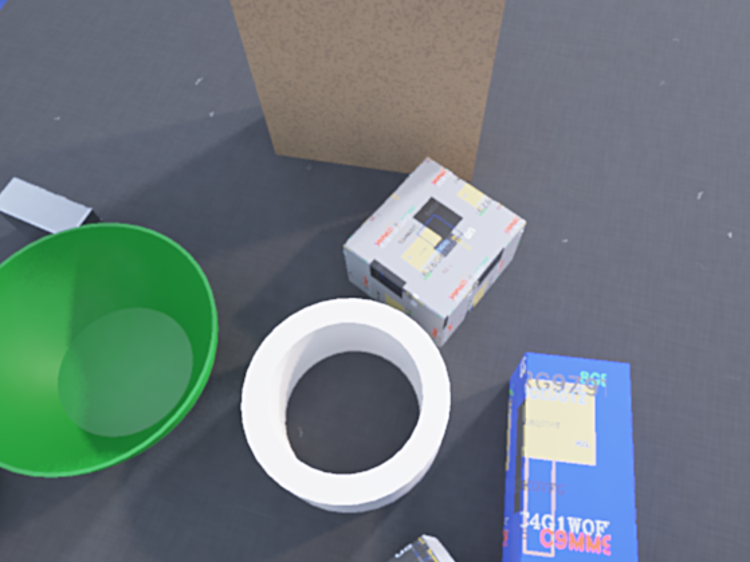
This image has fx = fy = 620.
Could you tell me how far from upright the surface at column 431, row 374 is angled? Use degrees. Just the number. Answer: 90
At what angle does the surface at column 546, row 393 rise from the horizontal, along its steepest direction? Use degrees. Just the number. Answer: 0
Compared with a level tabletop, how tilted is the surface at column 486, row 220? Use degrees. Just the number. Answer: 0
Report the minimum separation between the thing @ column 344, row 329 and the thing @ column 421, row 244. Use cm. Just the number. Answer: 1.1
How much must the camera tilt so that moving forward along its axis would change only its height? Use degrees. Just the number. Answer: 24
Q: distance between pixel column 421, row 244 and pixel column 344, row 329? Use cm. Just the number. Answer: 6.2
